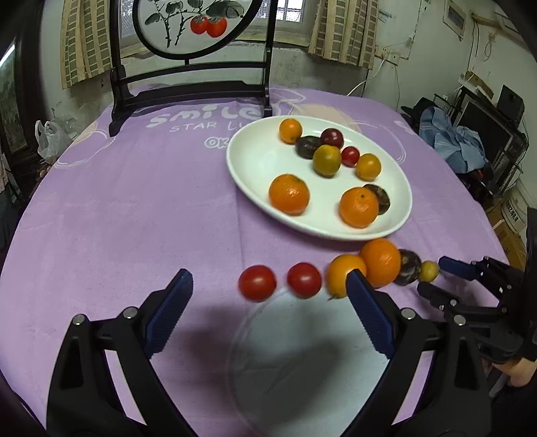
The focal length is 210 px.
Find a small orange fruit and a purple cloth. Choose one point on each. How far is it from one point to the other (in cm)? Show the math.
Small orange fruit: pixel (288, 192), depth ≈ 19.9 cm
Purple cloth: pixel (131, 208), depth ≈ 20.7 cm
Difference across the image ≈ 18.3 cm
Depth difference = 20.7 − 19.9 = 0.8 cm
Straight-line distance = √(difference across the image² + depth difference²) = √(18.3² + 0.8²) = 18.3 cm
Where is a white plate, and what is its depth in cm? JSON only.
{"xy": [258, 157], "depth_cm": 28.1}
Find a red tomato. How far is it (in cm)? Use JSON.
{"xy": [258, 279], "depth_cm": 15.3}
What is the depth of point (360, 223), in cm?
20.4
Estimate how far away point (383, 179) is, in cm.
28.3
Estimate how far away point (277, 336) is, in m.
0.15
